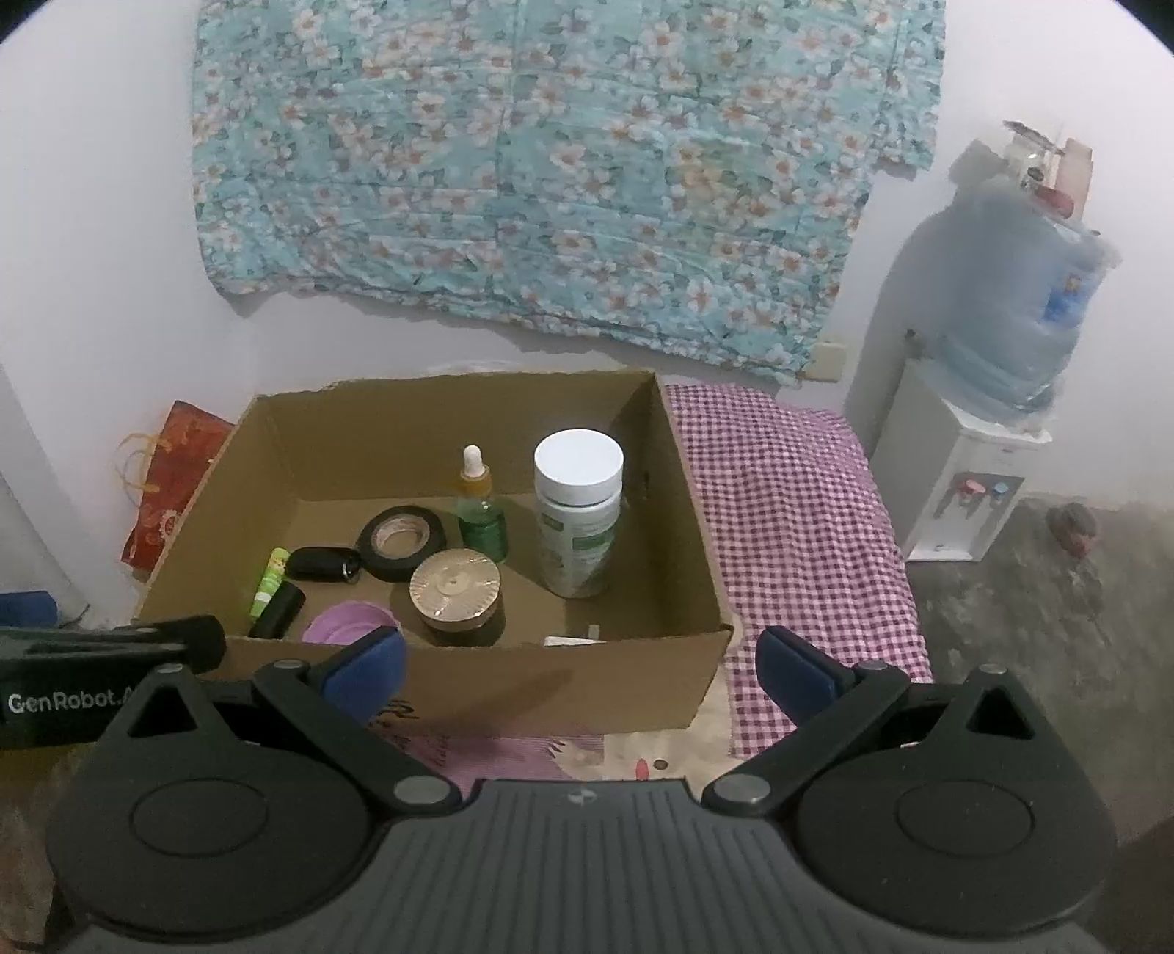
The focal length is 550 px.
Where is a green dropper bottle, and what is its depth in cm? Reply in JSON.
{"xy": [481, 507], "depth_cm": 34.6}
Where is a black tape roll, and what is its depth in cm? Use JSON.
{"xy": [400, 541], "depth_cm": 38.9}
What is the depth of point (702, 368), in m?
1.005
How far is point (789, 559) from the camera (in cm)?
38.6
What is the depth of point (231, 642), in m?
0.209
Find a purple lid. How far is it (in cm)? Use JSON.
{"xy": [345, 624], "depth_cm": 31.9}
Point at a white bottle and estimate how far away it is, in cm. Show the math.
Position in the image: (578, 514)
Edge pixels: (536, 513), (620, 513)
Span in the image = 620 - 536 = 84 px
Actual span ≈ 4.8 cm
Distance from the camera = focal length · actual span / span in the image = 550 · 4.8 / 84 = 31.4 cm
